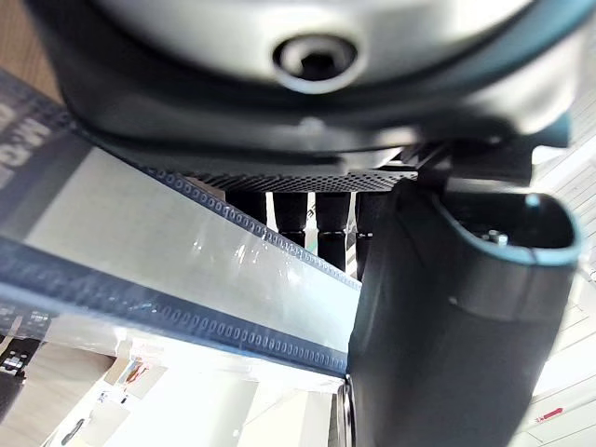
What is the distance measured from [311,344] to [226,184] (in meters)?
0.067

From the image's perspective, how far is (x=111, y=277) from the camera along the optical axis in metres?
0.060

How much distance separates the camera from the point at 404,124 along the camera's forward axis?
0.048 m

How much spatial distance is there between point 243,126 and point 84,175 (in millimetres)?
39

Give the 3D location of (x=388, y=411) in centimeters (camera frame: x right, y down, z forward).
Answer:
(1.8, 4.0, 6.4)

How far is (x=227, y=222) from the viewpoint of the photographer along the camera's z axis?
0.086 meters

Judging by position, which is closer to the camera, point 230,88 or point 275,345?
point 230,88

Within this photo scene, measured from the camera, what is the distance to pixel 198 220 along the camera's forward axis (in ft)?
0.258

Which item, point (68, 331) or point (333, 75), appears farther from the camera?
point (68, 331)

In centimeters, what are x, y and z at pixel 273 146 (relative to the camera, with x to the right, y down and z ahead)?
(-0.7, -1.7, 5.3)

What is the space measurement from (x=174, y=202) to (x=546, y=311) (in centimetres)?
8.5

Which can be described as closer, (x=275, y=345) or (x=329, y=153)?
(x=329, y=153)

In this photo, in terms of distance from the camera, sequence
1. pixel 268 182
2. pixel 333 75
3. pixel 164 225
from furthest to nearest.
1. pixel 268 182
2. pixel 164 225
3. pixel 333 75

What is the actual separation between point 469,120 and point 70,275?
8.0cm

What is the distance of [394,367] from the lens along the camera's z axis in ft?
0.207

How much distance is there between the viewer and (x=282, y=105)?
1.85 inches

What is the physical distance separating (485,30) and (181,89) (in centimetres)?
4.6

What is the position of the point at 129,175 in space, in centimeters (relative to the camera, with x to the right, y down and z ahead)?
(-4.4, -1.5, 6.8)

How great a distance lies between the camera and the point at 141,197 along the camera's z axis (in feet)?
0.224

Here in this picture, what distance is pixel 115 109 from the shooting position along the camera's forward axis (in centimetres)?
4.8

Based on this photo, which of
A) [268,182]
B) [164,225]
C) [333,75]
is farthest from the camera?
[268,182]

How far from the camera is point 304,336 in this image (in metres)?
0.091

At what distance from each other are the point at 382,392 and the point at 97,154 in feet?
0.284
